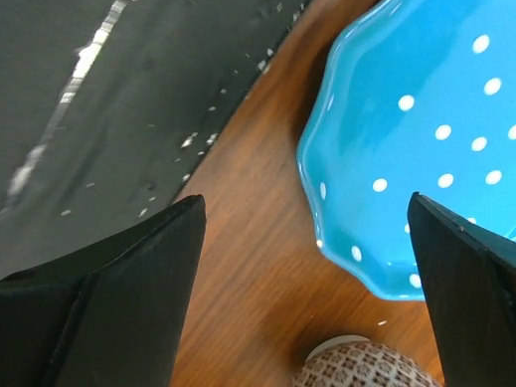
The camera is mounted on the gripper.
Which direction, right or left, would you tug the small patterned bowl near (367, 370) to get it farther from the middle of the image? Right.
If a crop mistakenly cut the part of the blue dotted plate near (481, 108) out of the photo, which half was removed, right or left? Right.
